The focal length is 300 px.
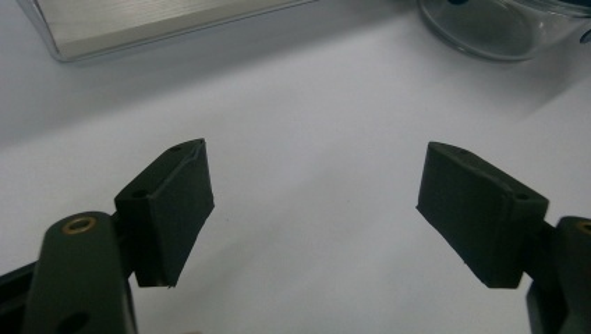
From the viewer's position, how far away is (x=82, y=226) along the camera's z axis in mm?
70

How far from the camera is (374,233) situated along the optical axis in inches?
6.33

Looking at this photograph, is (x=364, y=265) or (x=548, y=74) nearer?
(x=364, y=265)

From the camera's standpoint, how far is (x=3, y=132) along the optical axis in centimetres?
15.4

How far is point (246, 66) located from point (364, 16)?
0.125 metres

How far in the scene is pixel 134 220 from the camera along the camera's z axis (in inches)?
2.81

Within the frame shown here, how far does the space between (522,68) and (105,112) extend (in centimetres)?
32.4

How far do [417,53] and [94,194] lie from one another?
0.246 metres

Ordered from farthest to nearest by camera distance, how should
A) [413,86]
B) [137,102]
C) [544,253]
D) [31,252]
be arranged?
[413,86] → [137,102] → [31,252] → [544,253]

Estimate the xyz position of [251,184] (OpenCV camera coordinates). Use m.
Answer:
(-0.024, 0.009, 0.163)

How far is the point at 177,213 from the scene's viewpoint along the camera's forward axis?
8.2 cm

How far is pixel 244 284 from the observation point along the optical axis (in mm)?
137

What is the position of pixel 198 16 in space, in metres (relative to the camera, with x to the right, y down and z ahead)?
(-0.066, -0.104, 0.205)

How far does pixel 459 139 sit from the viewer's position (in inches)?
8.15

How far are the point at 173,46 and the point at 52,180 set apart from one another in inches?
4.38

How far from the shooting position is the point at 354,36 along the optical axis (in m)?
0.244

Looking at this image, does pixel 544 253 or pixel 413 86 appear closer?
pixel 544 253
